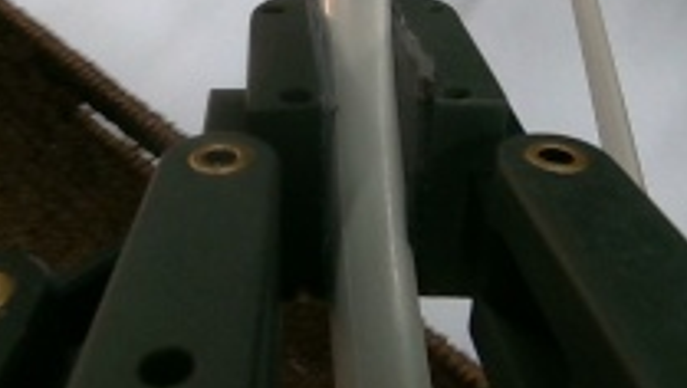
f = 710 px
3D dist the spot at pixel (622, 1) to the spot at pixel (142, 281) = 42.4 cm.
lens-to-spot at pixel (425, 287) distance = 9.7 cm.
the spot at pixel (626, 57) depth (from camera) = 40.6 cm.
